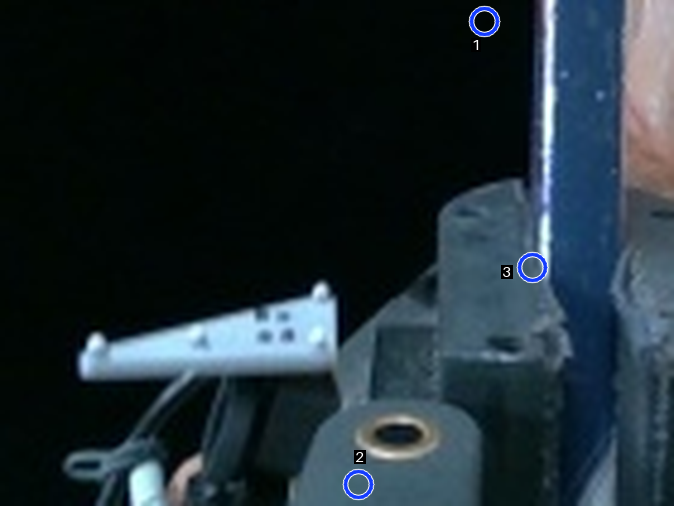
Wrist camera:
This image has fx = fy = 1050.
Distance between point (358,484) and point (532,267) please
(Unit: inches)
1.2 in.
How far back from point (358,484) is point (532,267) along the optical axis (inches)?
0.9 in.
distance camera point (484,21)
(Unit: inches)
57.8 in.
